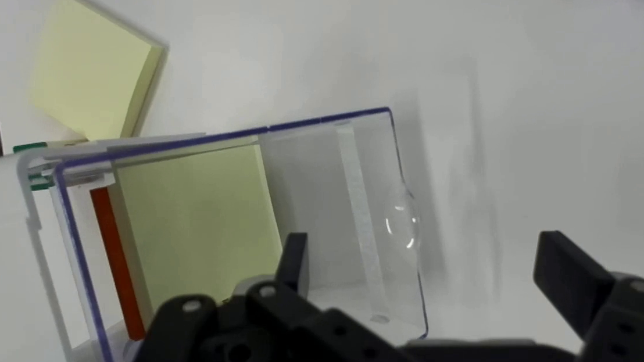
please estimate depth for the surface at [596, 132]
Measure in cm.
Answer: About 19.9 cm.
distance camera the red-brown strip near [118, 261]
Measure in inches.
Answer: 7.8 in or so.
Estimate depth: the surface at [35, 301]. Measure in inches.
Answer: I'd estimate 5.5 in.
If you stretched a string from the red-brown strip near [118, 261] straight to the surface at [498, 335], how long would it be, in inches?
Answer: Around 7.7 in.
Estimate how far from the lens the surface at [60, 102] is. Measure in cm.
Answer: 30.1 cm or so.
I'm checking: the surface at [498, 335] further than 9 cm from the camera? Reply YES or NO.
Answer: YES
